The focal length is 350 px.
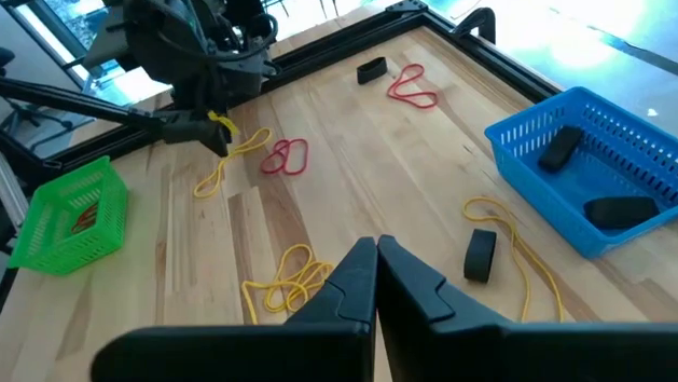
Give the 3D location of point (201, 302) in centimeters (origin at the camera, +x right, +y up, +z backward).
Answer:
(-14.7, -11.9, -37.4)

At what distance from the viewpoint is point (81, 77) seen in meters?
3.046

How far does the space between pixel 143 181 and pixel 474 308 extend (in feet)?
1.942

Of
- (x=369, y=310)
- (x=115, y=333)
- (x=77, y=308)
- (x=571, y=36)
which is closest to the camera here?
(x=369, y=310)

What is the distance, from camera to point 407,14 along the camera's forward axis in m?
0.635

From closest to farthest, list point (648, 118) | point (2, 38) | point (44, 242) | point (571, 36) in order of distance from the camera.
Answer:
point (44, 242) → point (648, 118) → point (571, 36) → point (2, 38)

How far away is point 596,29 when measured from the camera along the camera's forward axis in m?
1.873

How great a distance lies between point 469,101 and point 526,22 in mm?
2143

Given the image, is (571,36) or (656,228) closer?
(656,228)

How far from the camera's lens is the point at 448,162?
1.328 feet

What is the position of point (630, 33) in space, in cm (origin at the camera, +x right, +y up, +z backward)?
(150.7, 81.3, -177.0)

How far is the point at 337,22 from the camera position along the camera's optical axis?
0.737 meters

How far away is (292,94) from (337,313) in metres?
0.575

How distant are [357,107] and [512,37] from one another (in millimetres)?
2009

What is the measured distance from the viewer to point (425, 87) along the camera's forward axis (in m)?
0.508

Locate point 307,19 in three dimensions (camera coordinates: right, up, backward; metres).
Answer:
(-0.245, 1.344, -2.747)

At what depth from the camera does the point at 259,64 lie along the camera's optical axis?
0.431 meters

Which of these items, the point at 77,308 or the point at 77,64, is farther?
the point at 77,64

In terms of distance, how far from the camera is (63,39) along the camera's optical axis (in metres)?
2.878

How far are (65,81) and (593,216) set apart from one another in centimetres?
379.8

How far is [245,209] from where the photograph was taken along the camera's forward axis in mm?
447

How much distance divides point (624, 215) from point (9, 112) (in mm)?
3995

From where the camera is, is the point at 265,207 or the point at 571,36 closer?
the point at 265,207
